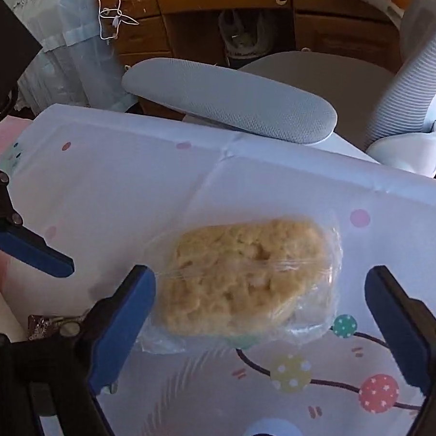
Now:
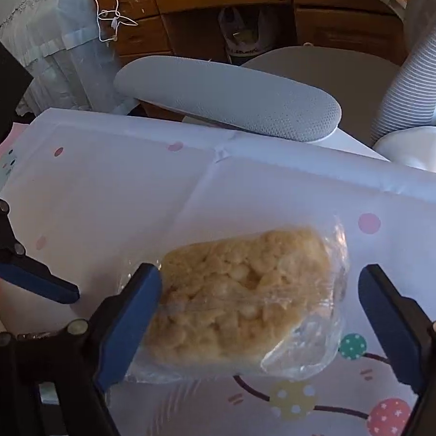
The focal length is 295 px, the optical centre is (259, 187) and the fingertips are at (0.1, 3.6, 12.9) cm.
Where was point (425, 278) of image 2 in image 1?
[413, 268]
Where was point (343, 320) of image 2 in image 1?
[337, 302]
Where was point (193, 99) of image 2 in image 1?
[198, 101]
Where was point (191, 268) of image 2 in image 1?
[207, 246]
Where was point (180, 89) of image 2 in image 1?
[187, 91]
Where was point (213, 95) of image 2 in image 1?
[217, 98]
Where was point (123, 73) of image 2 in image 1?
[131, 74]
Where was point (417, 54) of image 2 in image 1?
[411, 63]
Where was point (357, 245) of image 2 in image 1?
[349, 236]
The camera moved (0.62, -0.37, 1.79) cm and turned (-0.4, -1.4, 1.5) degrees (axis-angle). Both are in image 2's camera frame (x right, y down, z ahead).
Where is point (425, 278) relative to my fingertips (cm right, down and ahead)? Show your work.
Same point in image 1: (413, 268)
Lens distortion: too large to triangulate
Estimated depth: about 12.6 cm
Right of the camera: about 8.3 cm
Down from the camera: about 4.5 cm
From the fingertips = (right, down, depth) - fingertips = (8.3, 4.5, 12.6) - (0.1, 3.6, 12.9) = (8.2, 0.9, -0.3) cm
Between the fingers? no
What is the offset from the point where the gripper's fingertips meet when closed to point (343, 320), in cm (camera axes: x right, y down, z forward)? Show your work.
Same point in image 1: (337, 302)
Lens distortion: too large to triangulate
Estimated depth: about 12.2 cm
Right of the camera: about 3.8 cm
Down from the camera: about 6.1 cm
From the fingertips = (right, down, depth) - fingertips = (3.8, 6.1, 12.2) - (0.1, 3.6, 12.9) = (3.7, 2.5, -0.7) cm
Between the fingers? no
